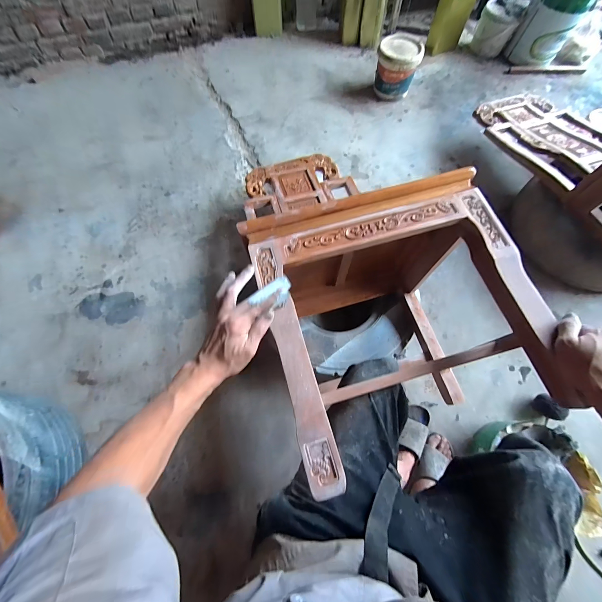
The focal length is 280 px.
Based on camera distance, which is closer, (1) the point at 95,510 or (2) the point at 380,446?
(1) the point at 95,510

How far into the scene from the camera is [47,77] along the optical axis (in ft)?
4.996

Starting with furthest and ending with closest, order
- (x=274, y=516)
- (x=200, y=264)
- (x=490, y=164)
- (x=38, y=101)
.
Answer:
(x=38, y=101), (x=490, y=164), (x=200, y=264), (x=274, y=516)

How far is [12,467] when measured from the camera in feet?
2.267

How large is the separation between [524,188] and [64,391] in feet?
5.914

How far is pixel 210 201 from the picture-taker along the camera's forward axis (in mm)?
1198

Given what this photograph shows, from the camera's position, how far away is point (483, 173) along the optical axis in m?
1.284

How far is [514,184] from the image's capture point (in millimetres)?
1137

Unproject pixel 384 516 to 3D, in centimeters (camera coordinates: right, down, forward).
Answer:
(12.8, 32.7, 43.2)

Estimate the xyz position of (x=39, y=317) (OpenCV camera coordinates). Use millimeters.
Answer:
(-948, 60, 1032)

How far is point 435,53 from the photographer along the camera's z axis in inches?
59.43

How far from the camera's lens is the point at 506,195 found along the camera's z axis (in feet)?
3.890

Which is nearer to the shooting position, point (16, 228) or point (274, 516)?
point (274, 516)

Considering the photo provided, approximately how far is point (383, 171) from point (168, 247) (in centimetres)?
96.8

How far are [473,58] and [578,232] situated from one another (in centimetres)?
122.2

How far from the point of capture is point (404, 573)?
0.359 meters

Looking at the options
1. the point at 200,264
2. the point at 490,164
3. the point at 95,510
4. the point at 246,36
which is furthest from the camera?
the point at 246,36

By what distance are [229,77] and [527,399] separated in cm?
187.4

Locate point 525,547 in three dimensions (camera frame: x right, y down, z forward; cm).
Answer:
(30.9, 33.9, 39.2)

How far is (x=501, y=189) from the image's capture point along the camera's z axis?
1.206 metres

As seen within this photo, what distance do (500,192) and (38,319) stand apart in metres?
1.888

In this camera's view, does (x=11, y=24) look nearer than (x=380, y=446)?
No

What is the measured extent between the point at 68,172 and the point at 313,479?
5.208 feet
